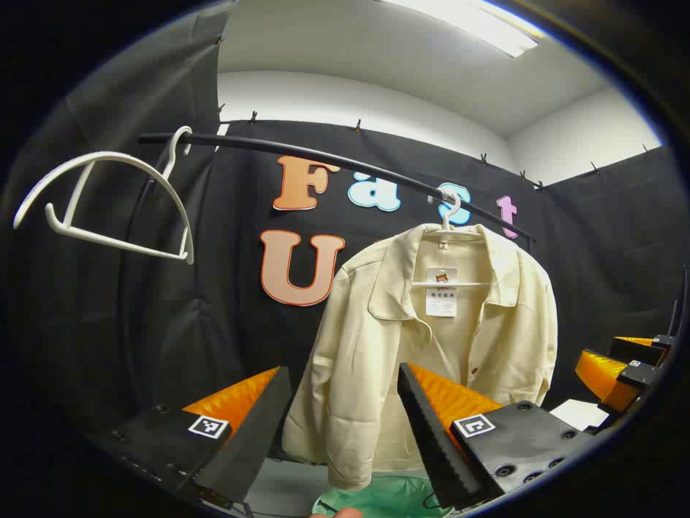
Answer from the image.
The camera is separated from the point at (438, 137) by 164.5 cm.
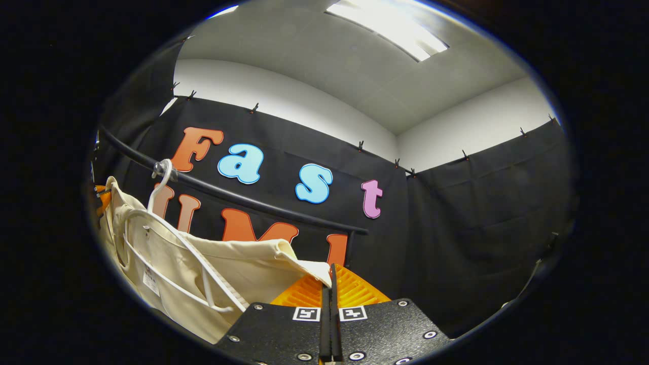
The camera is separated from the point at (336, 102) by 184.4 cm.
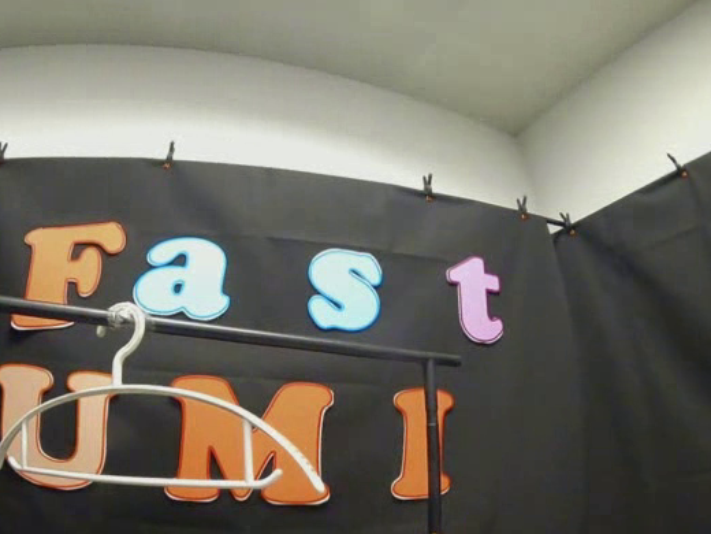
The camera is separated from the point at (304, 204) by 119.6 cm.
